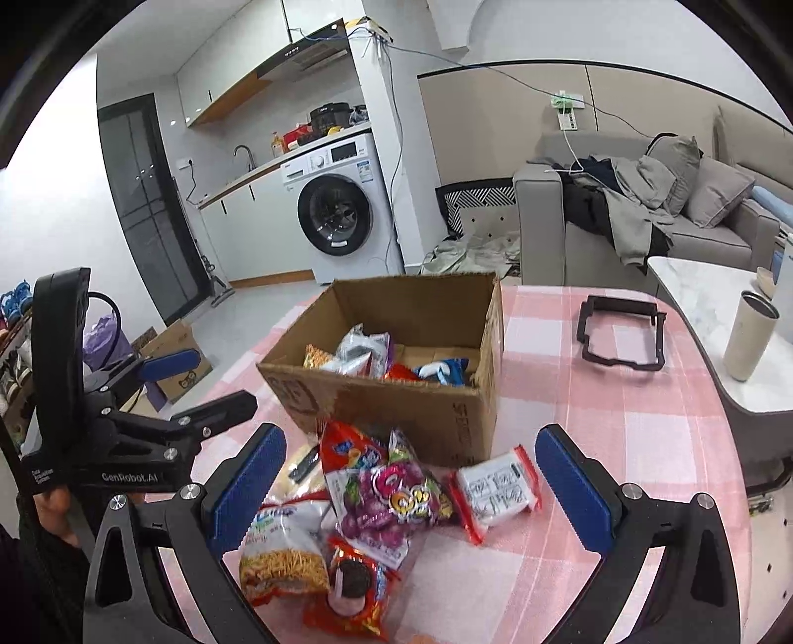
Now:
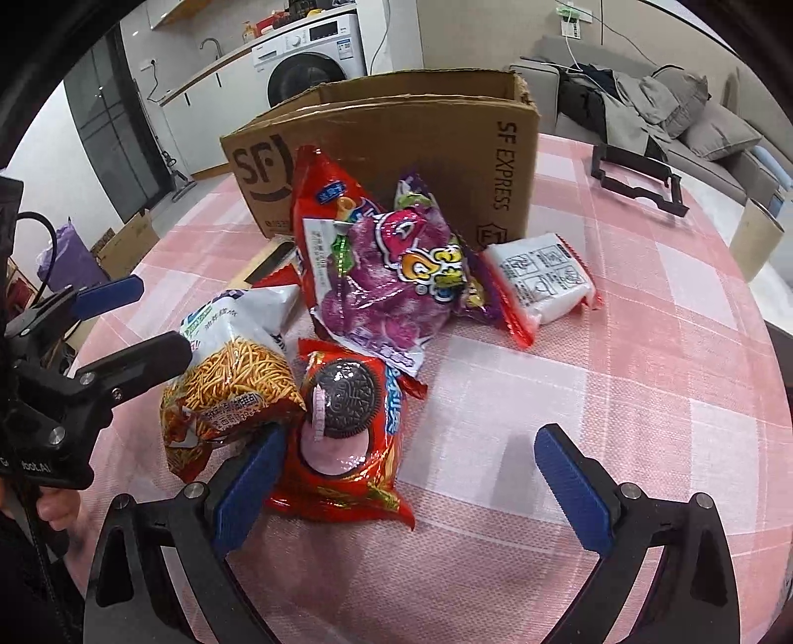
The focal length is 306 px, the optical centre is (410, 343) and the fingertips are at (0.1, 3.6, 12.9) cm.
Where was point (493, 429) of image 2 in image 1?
[449, 594]
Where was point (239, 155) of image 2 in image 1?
[272, 380]
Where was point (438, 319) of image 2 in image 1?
[418, 527]
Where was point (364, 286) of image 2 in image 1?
[367, 514]
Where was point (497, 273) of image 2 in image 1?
[461, 494]
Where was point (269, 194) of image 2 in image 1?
[299, 409]
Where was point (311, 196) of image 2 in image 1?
[330, 448]
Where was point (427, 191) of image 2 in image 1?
[409, 445]
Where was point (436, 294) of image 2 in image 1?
[413, 520]
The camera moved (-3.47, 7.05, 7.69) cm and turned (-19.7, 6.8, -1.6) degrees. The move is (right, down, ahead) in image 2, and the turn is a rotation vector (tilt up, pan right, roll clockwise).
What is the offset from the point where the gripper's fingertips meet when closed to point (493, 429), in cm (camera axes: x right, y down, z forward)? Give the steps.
Same point in image 1: (449, 594)
Lens distortion: large, but it has little effect on this depth
With the camera's turn undone = (449, 594) rotated by (19.7, -6.8, 1.6) degrees = (404, 452)
Shift in x = 404 − 493 = -89 px
Pixels from centre = 404 − 410 = -6 px
Depth = (focal length × move right − pixels from centre × move ahead) / shift = (306 × (-3.47) − (-6) × 7.69) / (-89) = (-1061.82 − (-46.14)) / (-89) = -1015.68 / (-89) = 11.4 cm
Right of the camera ≈ 3.2 cm
Down from the camera ≈ 3.4 cm
From the fingertips = (right, down, depth) − fingertips = (3.2, 3.4, 11.4) − (0.1, 3.6, 12.9) = (3.1, -0.2, -1.5) cm
Is that point where the fingertips would close? maybe
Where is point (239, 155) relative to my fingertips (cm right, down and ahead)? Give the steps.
Same point in image 1: (272, 380)
Lens distortion: too large to triangulate
Estimated depth ≈ 14.8 cm
Right of the camera ≈ -11.3 cm
Down from the camera ≈ -12.3 cm
From the fingertips = (right, down, depth) − fingertips = (-11.3, -12.3, 14.8) − (0.1, 3.6, 12.9) = (-11.4, -15.9, 1.9) cm
Is that point where the fingertips would close? no
